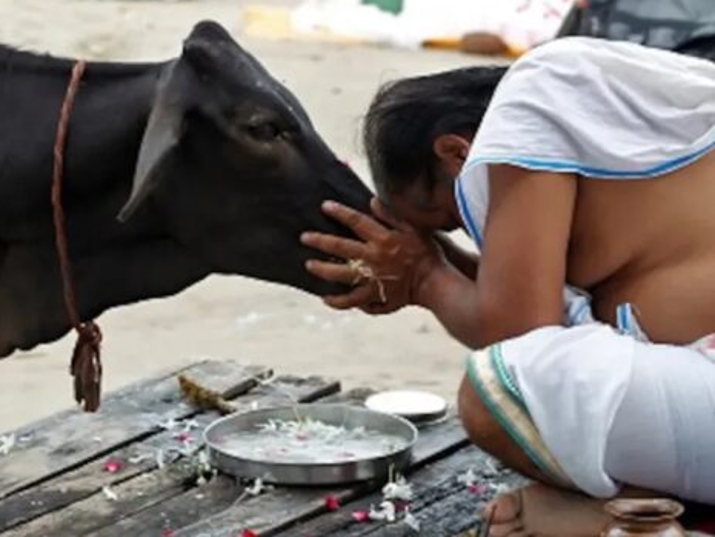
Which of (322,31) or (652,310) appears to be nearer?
(652,310)

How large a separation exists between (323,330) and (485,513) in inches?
106

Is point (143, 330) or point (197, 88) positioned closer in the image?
point (197, 88)

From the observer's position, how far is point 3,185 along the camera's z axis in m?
3.22

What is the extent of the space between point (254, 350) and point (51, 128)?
7.69ft

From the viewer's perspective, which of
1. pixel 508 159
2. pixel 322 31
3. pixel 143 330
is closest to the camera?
pixel 508 159

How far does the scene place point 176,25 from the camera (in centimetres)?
1052

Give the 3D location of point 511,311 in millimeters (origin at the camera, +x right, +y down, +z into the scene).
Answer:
(248, 70, 2951)

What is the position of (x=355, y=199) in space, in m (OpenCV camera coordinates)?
(0.00, -0.12, 3.21)

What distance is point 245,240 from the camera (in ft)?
10.8

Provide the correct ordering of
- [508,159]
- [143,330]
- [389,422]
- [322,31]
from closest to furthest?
[508,159] → [389,422] → [143,330] → [322,31]

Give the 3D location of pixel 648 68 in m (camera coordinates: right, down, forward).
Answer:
(0.47, -0.32, 2.96)

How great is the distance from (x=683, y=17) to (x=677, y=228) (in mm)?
4269

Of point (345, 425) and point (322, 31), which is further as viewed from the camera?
point (322, 31)

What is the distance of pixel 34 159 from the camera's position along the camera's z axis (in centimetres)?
324

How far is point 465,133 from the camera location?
3127mm

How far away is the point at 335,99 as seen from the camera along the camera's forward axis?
8752 millimetres

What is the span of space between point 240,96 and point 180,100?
107 mm

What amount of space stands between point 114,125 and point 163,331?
102 inches

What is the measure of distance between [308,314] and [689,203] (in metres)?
3.07

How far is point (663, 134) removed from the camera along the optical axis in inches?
116

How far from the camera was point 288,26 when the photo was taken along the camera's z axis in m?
10.3

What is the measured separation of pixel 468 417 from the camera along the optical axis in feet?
9.88
